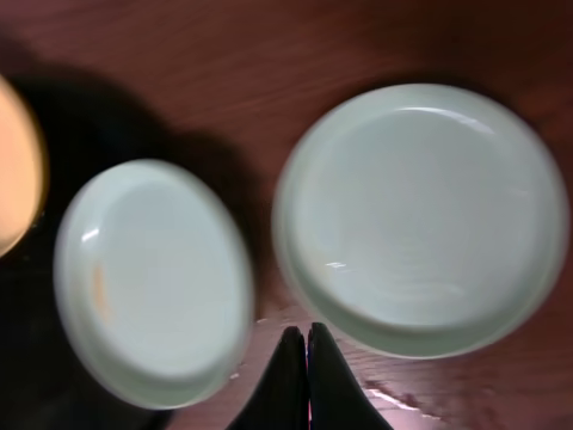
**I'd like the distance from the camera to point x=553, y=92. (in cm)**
24.7 cm.

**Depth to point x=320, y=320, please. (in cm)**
28.8 cm.

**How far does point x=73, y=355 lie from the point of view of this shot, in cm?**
35.4 cm.

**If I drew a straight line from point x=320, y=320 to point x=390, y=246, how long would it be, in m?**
0.075 m.

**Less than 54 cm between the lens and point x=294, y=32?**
Yes.

